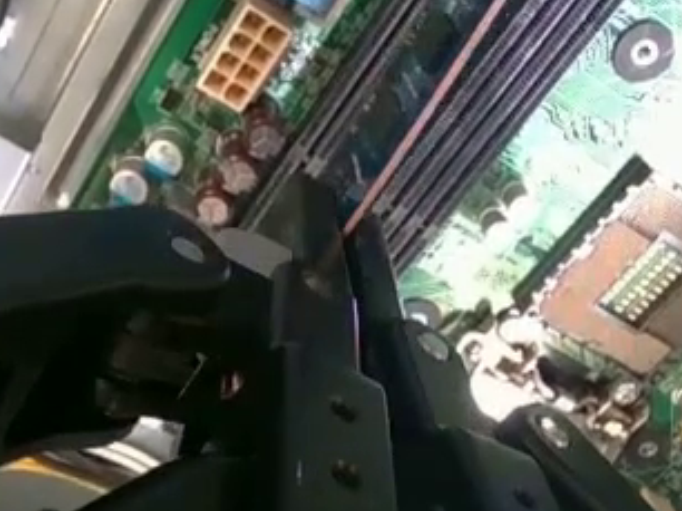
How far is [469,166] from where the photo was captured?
0.178m

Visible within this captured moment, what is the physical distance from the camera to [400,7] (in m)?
0.160

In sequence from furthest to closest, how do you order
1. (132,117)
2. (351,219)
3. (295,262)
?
(132,117) → (351,219) → (295,262)

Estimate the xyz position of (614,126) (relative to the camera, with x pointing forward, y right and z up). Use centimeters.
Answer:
(18.2, 5.5, 2.6)

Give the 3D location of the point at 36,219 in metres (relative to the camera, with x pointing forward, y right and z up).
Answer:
(0.097, -0.034, 0.004)

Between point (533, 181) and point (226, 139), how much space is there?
0.213ft

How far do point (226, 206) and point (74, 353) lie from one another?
7.6cm

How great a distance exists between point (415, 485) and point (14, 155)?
0.121 meters

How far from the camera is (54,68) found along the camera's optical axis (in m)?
0.181

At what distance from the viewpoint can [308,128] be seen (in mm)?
170

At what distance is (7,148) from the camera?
0.587 feet

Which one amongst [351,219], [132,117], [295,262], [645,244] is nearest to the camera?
[295,262]

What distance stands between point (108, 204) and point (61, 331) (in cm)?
9.3

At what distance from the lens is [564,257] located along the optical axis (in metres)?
0.196

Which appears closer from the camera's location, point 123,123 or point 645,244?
point 123,123

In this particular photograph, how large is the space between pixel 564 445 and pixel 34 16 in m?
0.132

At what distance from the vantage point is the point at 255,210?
17.5cm

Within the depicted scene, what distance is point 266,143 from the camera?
0.166m

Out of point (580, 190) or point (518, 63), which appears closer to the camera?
point (518, 63)

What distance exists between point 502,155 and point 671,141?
3.5 cm

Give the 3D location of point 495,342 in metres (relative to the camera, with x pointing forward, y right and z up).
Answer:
(0.205, 0.035, -0.020)

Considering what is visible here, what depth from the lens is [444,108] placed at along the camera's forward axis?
6.66 inches

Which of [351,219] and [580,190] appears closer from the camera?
[351,219]
